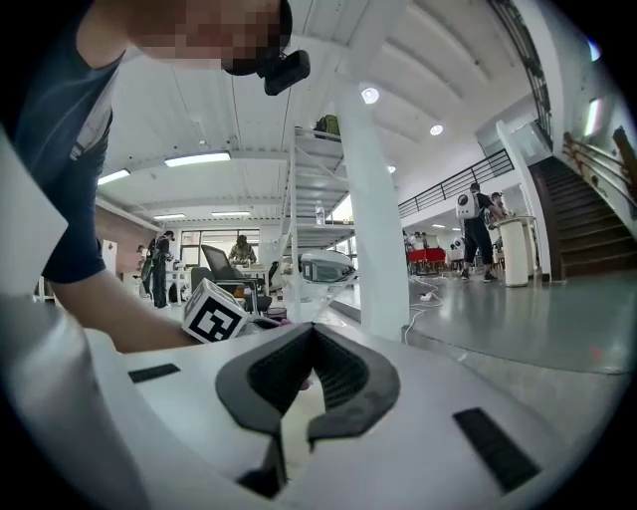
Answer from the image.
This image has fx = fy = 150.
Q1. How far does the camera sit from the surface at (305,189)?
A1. 1.34m

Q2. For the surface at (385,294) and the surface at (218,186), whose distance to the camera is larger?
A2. the surface at (218,186)

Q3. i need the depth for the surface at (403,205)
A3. 6.98m

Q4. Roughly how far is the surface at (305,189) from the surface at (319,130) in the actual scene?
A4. 0.59m

